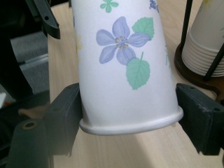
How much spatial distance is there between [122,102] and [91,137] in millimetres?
144

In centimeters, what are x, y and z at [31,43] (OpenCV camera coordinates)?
(-77.8, -39.2, 148.9)

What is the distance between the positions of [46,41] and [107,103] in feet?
5.25

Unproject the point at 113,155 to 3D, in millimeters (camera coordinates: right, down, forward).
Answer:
(1, 82, 174)

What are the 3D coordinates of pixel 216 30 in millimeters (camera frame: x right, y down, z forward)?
(108, -56, 154)

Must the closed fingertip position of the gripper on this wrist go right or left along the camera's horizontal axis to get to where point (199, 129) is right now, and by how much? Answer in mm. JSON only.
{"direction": "right", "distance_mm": 29}

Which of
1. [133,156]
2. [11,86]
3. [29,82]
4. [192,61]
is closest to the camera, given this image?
[133,156]

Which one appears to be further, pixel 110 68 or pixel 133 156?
pixel 133 156

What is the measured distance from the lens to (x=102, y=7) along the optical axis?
0.209ft

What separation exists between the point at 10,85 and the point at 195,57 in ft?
1.48

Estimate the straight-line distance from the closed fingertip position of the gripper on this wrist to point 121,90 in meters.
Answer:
0.05

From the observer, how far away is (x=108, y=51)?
0.06 m

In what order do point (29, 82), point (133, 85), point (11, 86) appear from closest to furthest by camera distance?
1. point (133, 85)
2. point (11, 86)
3. point (29, 82)

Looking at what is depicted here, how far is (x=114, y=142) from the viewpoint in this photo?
0.18 meters

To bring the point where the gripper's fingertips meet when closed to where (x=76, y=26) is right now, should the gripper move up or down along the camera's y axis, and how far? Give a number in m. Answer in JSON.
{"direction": "up", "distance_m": 0.034}

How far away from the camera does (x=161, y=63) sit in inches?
2.61

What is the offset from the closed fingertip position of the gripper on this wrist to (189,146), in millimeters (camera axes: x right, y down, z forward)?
(75, 63, 53)

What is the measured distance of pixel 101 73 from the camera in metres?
0.06

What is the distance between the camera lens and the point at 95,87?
0.216ft

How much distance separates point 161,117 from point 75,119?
0.04 meters

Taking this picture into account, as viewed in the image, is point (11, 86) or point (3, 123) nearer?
point (3, 123)

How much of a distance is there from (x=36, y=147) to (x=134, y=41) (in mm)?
53

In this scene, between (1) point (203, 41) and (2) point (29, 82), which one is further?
(2) point (29, 82)

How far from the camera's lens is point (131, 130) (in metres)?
0.06

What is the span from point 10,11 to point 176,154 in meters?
0.40

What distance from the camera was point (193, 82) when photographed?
207mm

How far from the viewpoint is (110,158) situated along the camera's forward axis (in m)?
0.17
